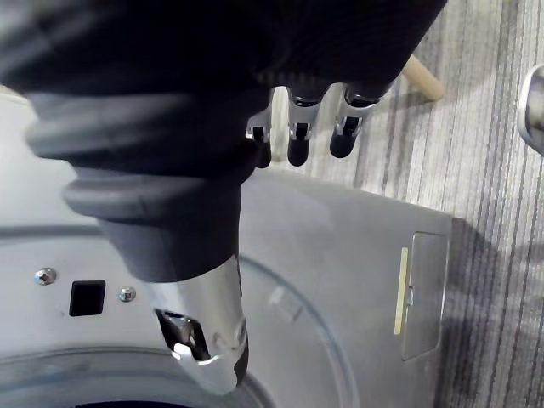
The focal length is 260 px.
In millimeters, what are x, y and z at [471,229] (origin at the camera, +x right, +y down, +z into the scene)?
(288, 22, 355)

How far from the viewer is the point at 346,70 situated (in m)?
0.064

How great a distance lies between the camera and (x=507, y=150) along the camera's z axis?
335 mm

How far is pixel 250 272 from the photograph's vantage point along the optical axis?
184 millimetres

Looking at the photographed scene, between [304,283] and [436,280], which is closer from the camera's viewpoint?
[304,283]

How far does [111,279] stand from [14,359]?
0.166 feet

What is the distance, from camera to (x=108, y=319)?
0.135 meters

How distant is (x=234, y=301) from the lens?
2.73 inches

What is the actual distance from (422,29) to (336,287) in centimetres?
21.2

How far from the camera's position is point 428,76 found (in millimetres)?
407

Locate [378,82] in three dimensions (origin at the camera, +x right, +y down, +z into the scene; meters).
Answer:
(0.034, -0.039, 0.076)

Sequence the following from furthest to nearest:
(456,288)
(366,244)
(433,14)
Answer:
(456,288)
(366,244)
(433,14)

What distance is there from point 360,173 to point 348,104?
0.417 meters

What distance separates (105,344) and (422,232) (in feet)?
1.178

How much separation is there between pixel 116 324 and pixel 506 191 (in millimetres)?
449

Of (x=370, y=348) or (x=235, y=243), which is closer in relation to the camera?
(x=235, y=243)

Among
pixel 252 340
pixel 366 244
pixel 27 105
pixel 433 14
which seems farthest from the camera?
pixel 366 244

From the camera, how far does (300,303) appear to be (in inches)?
8.36

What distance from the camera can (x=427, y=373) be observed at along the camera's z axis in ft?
1.150

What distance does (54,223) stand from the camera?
121mm

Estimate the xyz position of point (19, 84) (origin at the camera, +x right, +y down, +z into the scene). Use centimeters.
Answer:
(-4.0, -2.1, 4.1)

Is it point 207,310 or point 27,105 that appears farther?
point 27,105

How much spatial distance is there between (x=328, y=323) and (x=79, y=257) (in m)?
0.198
